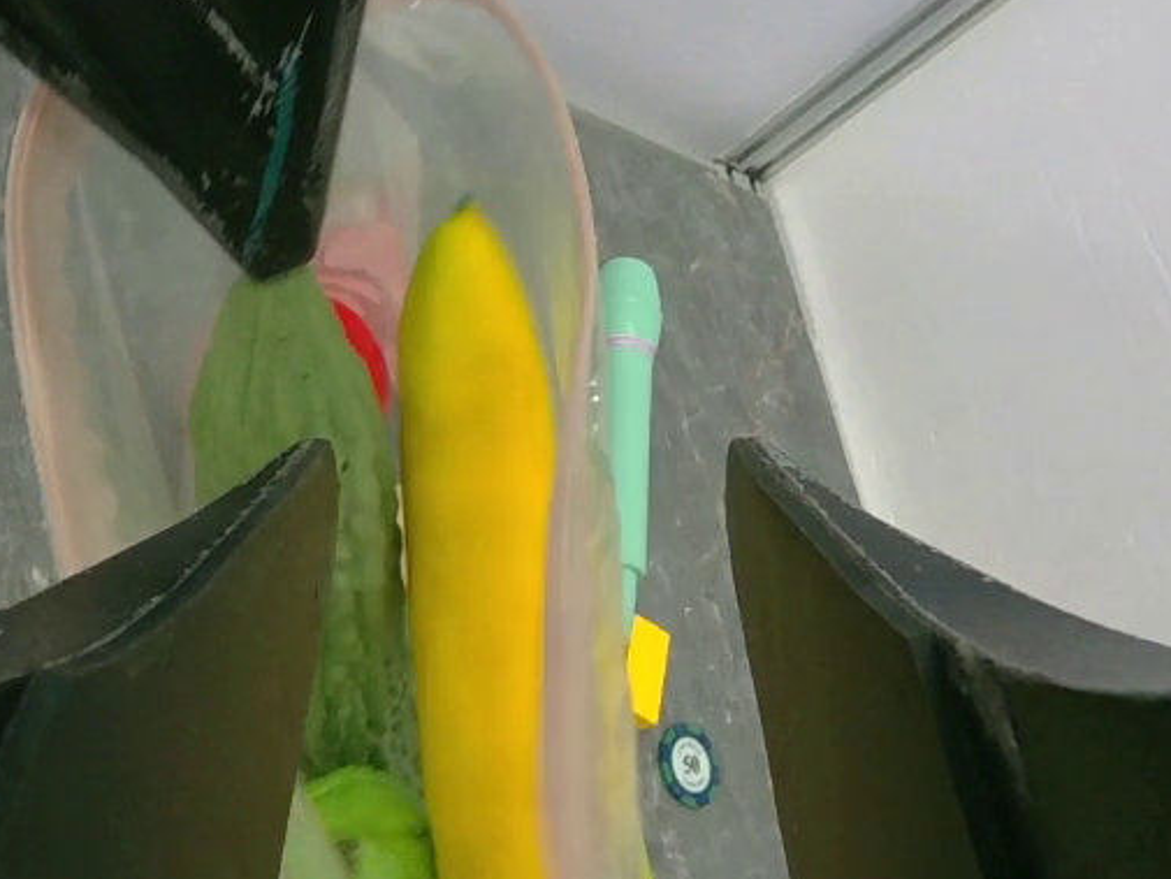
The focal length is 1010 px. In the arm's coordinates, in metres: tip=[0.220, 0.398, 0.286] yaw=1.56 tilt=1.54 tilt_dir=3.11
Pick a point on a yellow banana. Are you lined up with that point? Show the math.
Yellow banana: at (476, 390)
Spot straight below the gripper: (9, 795)
Gap right in the picture ~ 0.004 m
Gap up in the picture ~ 0.024 m
Picture right, in the arm's axes = (cos(yaw), sin(yaw)) = (cos(1.56), sin(1.56)) = (0.011, 1.000)
Picture up, in the arm's axes = (-sin(yaw), cos(yaw)) = (-1.000, 0.011)
Move = gap right * picture right + gap up * picture up = 0.004 * (0.011, 1.000) + 0.024 * (-1.000, 0.011) = (-0.024, 0.004) m
New position = tip + move = (0.220, 0.398) + (-0.024, 0.004) = (0.196, 0.402) m
Distance to move = sqrt((-0.024)**2 + 0.004**2) = 0.024 m
Lined up (within 0.02 m)? 0.024 >= 0.02, so no
